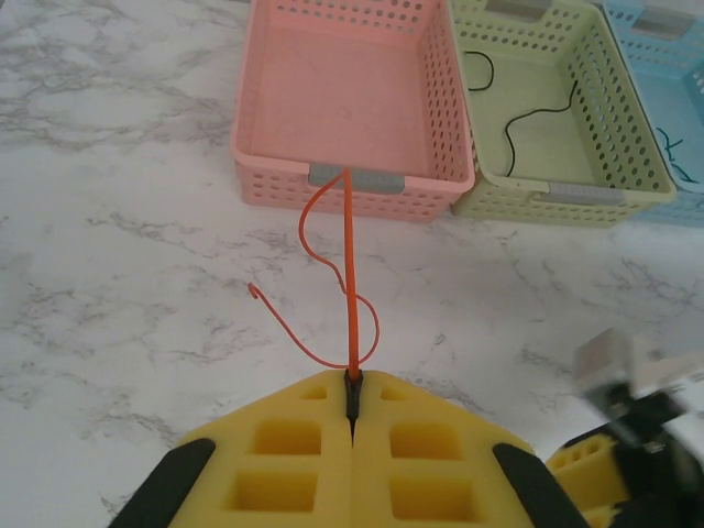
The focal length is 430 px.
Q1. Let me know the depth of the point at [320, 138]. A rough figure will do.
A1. Its depth is about 46 cm.

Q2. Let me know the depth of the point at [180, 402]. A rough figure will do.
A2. Its depth is about 33 cm.

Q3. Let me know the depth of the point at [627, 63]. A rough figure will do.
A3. Its depth is about 49 cm.

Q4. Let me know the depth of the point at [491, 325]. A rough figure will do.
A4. Its depth is about 41 cm.

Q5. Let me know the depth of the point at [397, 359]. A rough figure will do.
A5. Its depth is about 38 cm.

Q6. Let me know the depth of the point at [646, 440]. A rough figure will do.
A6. Its depth is about 19 cm.

